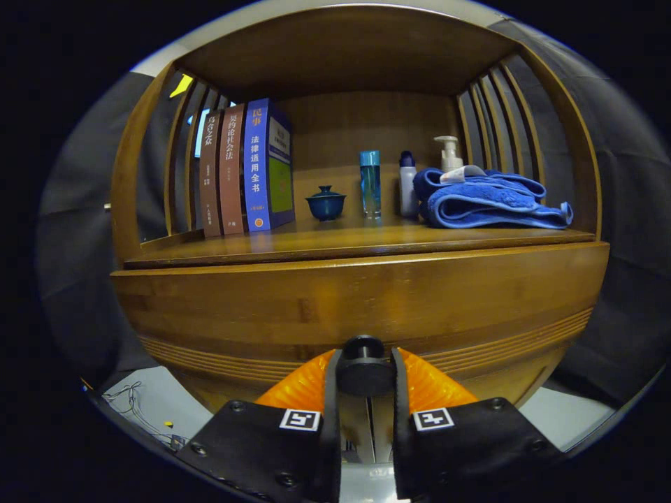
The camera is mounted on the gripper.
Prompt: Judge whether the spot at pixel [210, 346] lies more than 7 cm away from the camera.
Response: Yes.

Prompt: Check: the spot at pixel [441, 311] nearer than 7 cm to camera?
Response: No.

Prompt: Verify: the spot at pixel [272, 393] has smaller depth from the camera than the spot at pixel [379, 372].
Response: Yes.

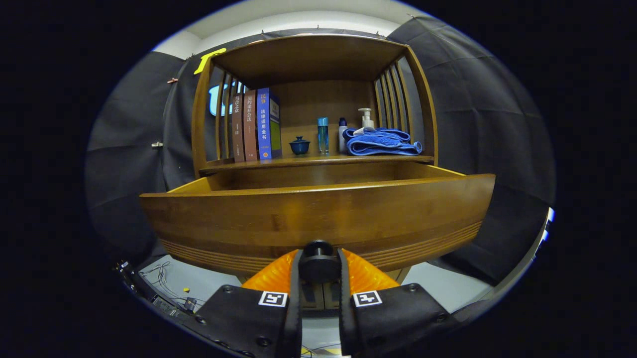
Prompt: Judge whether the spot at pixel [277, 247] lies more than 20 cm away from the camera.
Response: No.

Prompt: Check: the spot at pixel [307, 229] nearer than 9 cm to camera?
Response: No.

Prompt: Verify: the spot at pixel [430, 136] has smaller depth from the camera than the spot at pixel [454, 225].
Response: No.

